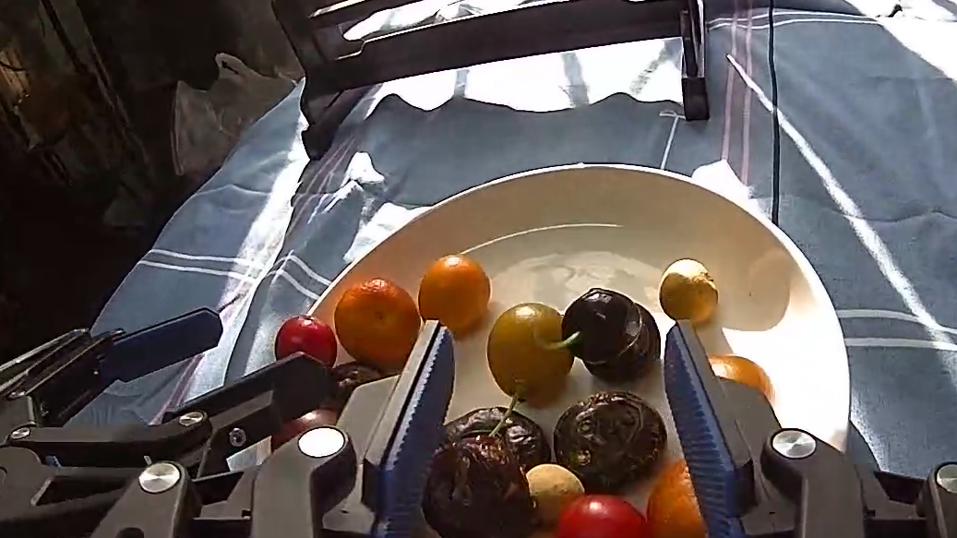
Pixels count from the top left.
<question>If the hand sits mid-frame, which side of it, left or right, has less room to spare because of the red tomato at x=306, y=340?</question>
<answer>Left</answer>
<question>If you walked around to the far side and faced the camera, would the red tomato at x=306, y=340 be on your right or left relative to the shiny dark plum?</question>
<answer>Right</answer>
